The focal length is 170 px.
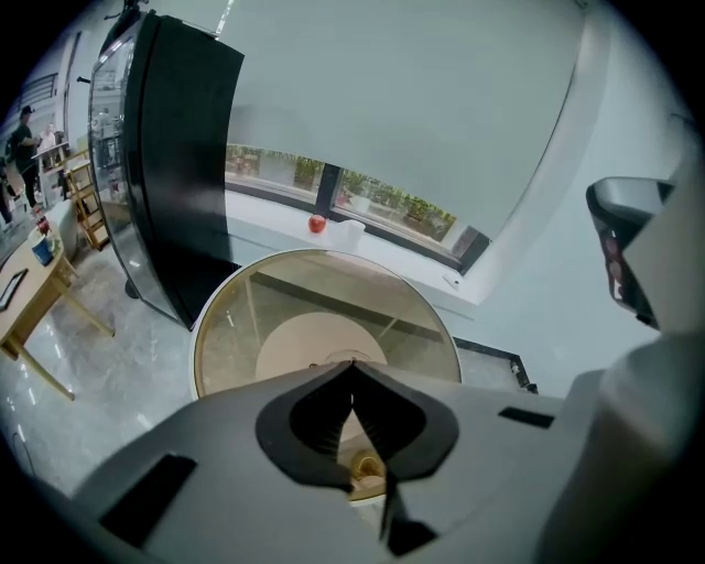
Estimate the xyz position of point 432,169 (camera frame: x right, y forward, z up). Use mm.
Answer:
(339, 585, 481)

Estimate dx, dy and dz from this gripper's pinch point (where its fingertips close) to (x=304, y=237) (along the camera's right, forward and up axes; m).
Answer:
(-0.211, 0.572, 0.246)

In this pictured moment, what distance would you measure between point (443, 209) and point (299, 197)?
0.762 metres

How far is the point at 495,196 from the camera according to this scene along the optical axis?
59.2 cm

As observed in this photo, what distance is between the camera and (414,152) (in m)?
0.556

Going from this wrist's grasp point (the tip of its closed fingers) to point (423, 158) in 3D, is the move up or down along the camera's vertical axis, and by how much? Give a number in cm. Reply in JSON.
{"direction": "up", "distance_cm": 57.0}

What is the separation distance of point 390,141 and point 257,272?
69.2 centimetres

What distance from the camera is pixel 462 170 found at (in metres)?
0.560

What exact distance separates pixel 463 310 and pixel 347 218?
79.9 cm

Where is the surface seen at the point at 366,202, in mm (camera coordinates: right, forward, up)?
(83, 916, 472)

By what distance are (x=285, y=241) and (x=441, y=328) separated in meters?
0.673

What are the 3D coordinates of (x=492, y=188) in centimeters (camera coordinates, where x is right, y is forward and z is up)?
(65.1, 57.3, 43.4)

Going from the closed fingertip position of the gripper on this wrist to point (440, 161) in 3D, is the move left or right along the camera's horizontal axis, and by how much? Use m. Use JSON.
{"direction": "right", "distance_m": 0.360}

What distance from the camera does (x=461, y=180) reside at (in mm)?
587

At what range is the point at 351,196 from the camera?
0.904 m

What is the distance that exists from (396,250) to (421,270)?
0.562 ft

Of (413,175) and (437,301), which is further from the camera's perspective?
(437,301)

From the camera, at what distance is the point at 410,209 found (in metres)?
0.908

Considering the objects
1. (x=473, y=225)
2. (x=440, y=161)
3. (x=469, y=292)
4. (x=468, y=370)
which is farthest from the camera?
(x=468, y=370)

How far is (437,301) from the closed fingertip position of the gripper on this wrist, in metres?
0.787

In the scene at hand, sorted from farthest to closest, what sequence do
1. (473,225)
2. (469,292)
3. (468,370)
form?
1. (468,370)
2. (469,292)
3. (473,225)

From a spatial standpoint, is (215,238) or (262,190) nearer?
(215,238)

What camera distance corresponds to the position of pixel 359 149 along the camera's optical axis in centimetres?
58.0

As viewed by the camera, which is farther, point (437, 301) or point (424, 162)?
point (437, 301)

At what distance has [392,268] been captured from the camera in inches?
28.49

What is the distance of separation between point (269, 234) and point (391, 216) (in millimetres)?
690

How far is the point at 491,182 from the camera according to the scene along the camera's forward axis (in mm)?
557
